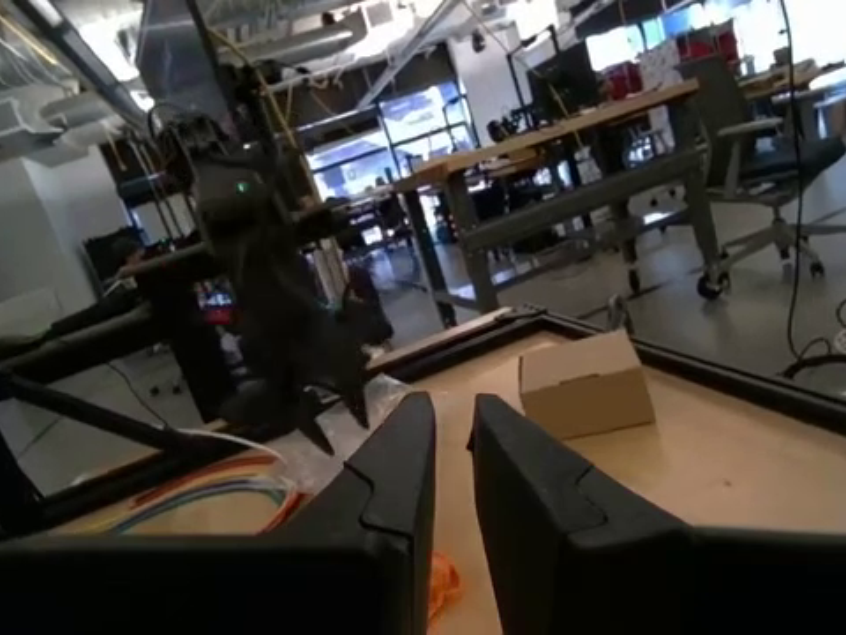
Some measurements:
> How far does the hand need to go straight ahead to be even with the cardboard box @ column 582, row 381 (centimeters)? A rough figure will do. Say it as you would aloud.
thirty-four centimetres
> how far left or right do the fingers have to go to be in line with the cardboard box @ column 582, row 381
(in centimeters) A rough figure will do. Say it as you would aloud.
right by fifteen centimetres
